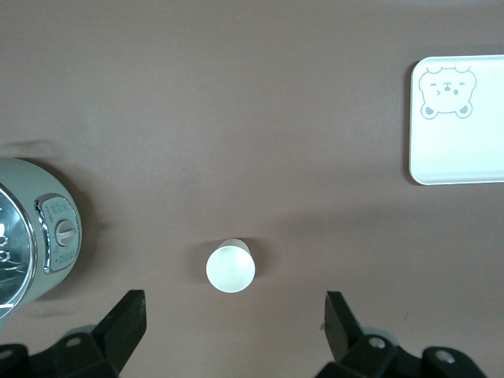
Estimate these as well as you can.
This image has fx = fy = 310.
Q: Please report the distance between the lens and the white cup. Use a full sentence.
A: Judging by eye, the white cup is 0.482 meters from the camera.
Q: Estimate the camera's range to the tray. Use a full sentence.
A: The camera is separated from the tray by 0.537 meters.
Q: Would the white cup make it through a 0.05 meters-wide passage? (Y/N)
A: N
